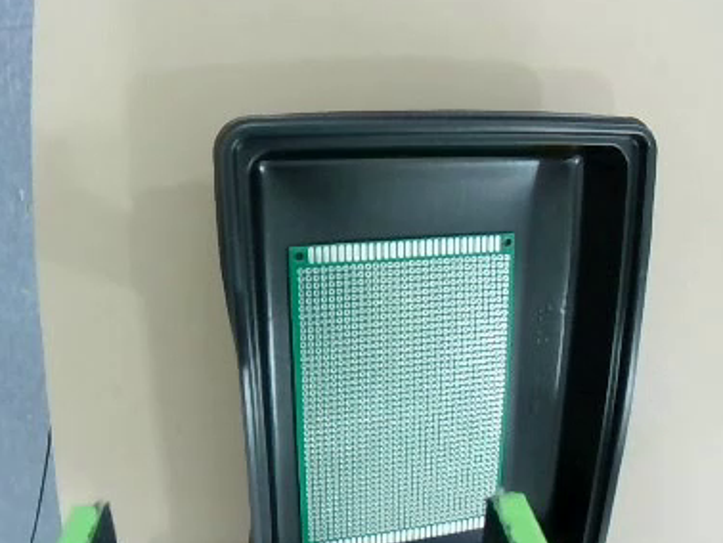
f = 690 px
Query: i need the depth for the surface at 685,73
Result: around 0.246 meters
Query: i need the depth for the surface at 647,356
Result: around 0.269 meters
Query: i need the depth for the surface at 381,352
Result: around 0.236 meters
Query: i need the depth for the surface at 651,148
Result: around 0.209 meters
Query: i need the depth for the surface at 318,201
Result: around 0.218 meters
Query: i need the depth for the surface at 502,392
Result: around 0.252 meters
